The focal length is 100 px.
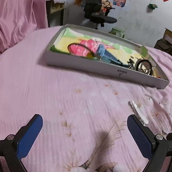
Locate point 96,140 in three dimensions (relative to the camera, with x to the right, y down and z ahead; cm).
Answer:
(1.3, 6.8, 11.6)

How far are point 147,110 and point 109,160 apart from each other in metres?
0.133

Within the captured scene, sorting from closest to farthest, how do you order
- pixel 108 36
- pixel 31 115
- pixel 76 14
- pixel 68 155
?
pixel 68 155 → pixel 31 115 → pixel 108 36 → pixel 76 14

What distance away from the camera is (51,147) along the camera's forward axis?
94mm

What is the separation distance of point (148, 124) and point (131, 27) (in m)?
2.303

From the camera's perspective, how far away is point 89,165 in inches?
3.44

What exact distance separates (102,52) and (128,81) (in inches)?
3.60

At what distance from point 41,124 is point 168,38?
72.53 inches

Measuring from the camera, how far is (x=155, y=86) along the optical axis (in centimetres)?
24.6

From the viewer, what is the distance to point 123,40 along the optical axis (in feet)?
1.317

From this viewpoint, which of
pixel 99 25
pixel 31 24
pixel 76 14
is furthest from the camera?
pixel 99 25

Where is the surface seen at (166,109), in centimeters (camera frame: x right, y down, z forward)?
(18.5, 5.4, 18.1)

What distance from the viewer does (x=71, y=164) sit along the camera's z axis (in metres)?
0.083

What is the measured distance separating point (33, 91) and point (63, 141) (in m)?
0.092

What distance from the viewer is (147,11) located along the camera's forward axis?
4.929 feet

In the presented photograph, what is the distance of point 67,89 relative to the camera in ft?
0.558

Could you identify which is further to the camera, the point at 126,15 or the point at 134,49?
the point at 126,15

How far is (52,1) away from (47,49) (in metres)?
0.815

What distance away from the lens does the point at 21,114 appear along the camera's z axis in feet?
0.378

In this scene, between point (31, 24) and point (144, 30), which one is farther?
point (144, 30)

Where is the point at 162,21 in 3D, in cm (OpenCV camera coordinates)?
(183.9, -154.1, 160.0)

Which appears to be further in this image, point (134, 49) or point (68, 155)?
point (134, 49)

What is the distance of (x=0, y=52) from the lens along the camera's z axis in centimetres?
42.2
